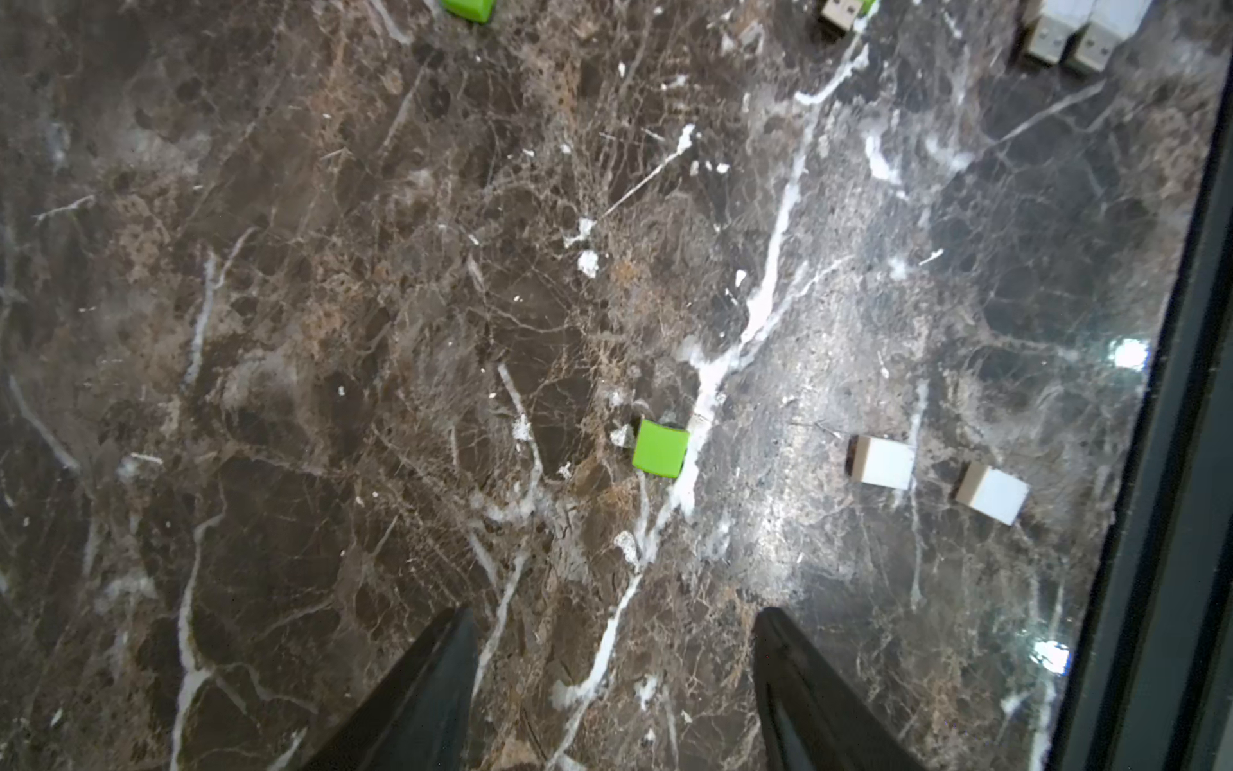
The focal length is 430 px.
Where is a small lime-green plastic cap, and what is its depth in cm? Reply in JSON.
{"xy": [661, 443], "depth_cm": 15.8}
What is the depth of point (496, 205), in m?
0.163
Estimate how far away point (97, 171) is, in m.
0.164
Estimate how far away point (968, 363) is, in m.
0.165
